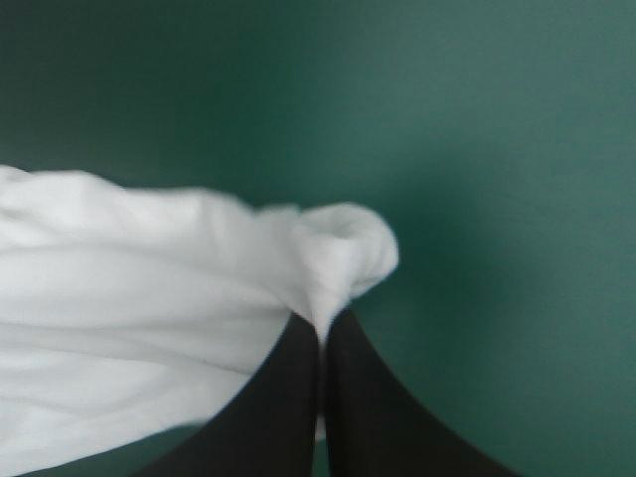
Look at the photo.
what is distance of the point at (29, 253) to the camera
[inches] 8.6 in
How distant is the point at (118, 251) from the point at (430, 65) in inches? 6.0 in
In this photo, does the point at (118, 251) lie less than 20 in from the point the shot was taken from? yes
How much further away from here is the point at (164, 211) than the point at (430, 65) in inches? 1.2 in
